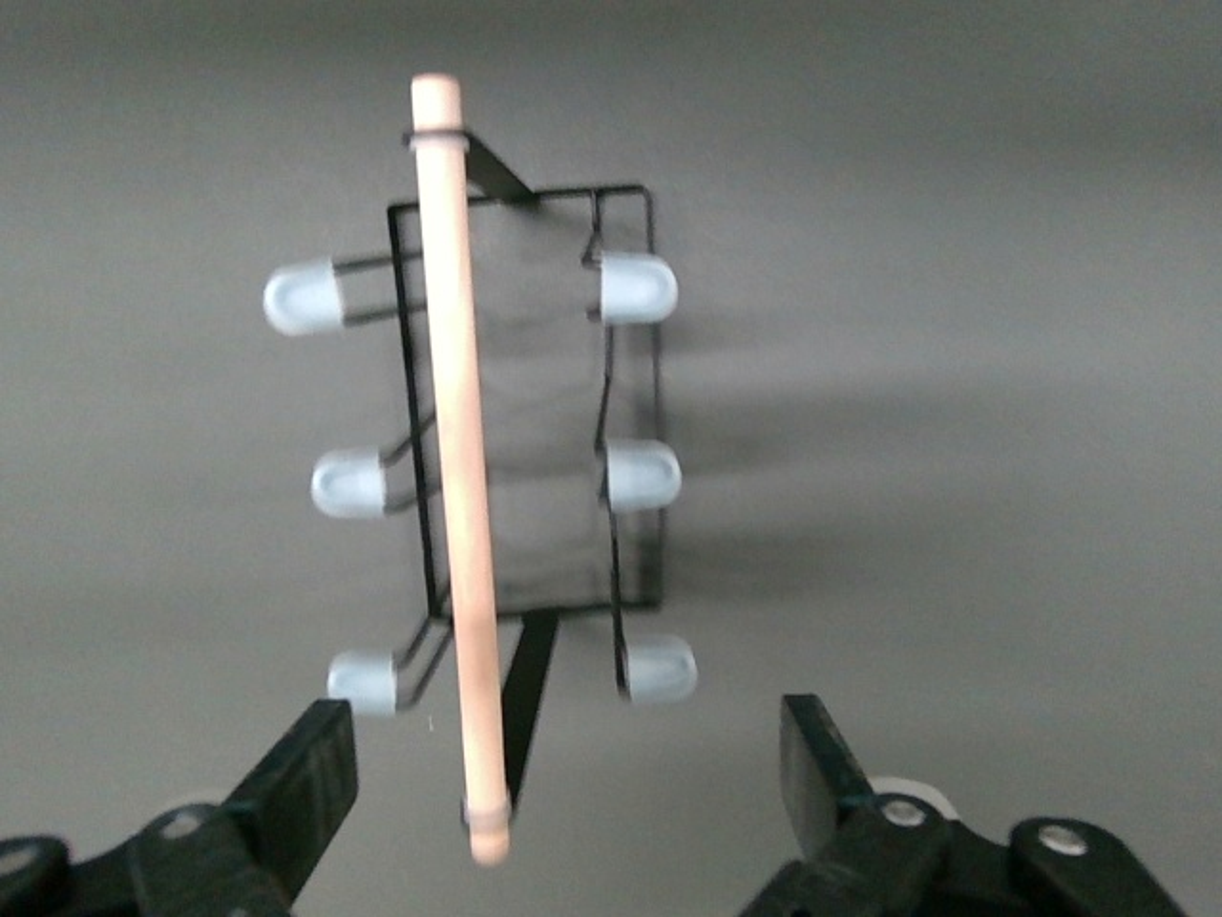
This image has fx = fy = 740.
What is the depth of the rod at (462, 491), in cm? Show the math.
Actual size: about 25.2 cm
Edges: (434, 72), (487, 863)
Size in pixels = sqrt((487 - 434)^2 + (863 - 72)^2) = 793 px
Depth = focal length * actual size / size in pixels = 740 * 25.2 / 793 = 23.5 cm
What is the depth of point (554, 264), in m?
0.39
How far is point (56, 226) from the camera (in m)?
0.38
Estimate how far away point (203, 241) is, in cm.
38.3
